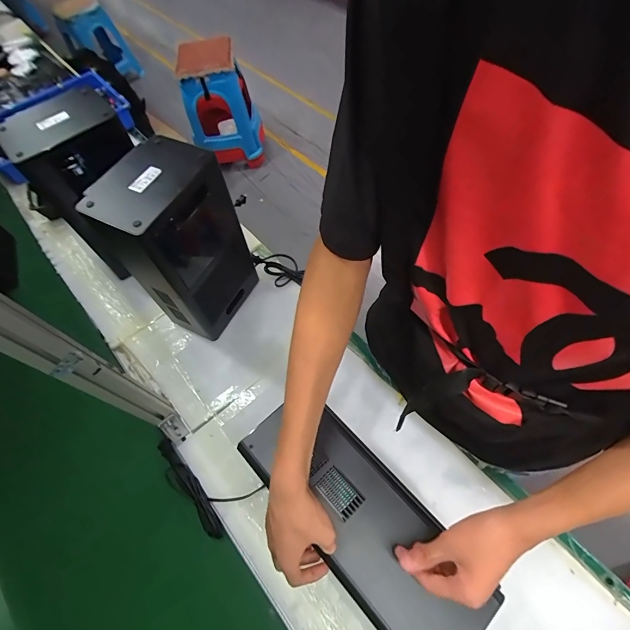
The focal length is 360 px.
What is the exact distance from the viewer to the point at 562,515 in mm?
347

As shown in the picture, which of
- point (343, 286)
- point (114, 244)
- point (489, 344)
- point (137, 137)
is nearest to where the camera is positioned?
point (489, 344)

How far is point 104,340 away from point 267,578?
595 millimetres

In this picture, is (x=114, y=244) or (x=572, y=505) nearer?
(x=572, y=505)

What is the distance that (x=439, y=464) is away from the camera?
0.68 m

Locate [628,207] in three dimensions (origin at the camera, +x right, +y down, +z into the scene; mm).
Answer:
(158, -54, 184)

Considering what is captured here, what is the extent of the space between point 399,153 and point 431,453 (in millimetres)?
589

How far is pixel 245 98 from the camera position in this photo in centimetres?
194.6

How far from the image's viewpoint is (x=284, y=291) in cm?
87.1

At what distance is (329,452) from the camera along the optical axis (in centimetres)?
50.1

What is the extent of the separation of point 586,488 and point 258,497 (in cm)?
49.6

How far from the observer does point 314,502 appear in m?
0.39

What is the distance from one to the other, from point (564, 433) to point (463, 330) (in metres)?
0.16

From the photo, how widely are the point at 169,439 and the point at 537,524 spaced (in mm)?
625

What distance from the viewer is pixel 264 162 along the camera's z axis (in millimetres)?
2166

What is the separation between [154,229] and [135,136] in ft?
3.31

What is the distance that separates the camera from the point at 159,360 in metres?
0.80

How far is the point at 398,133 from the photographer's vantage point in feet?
0.88

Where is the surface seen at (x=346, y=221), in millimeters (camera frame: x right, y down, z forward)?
(29, -87, 339)

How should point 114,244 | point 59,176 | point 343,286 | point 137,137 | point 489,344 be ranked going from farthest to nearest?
point 137,137
point 59,176
point 114,244
point 343,286
point 489,344

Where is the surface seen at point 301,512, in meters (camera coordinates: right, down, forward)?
(-0.014, 0.209, 0.386)

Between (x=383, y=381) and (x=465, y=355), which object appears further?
(x=383, y=381)

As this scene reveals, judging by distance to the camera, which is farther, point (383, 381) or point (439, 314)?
point (383, 381)
